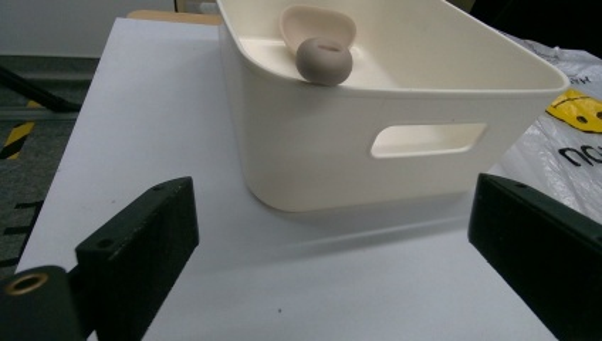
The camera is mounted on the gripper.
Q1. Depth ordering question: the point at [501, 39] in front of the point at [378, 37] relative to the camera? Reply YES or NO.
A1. YES.

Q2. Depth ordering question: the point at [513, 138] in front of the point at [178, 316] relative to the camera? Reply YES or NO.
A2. NO.

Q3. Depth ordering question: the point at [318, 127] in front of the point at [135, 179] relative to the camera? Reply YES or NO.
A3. YES.

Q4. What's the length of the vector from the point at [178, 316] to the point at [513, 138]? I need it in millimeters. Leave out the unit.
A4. 216

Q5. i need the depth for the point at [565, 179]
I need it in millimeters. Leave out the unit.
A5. 276

